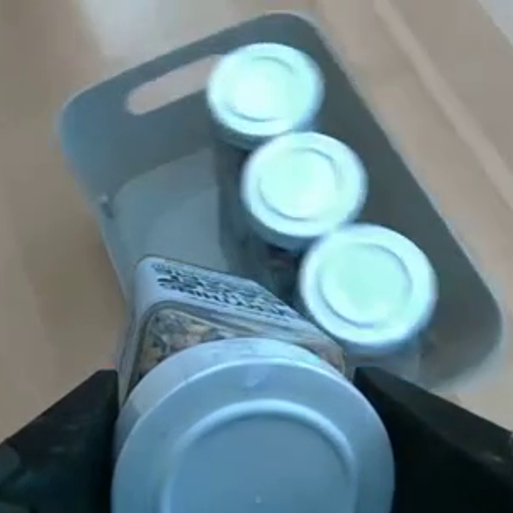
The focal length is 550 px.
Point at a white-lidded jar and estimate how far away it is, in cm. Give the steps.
Pixel: (253, 483)
Edge pixels: (114, 473), (393, 473)
Size in pixels = 393 - 114 = 279 px
True size ≈ 4.2 cm
Depth = focal length * true size / size in pixels = 550 * 4.2 / 279 = 8.3 cm
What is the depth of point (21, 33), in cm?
39.8
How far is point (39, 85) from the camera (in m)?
0.38
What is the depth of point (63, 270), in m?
0.33
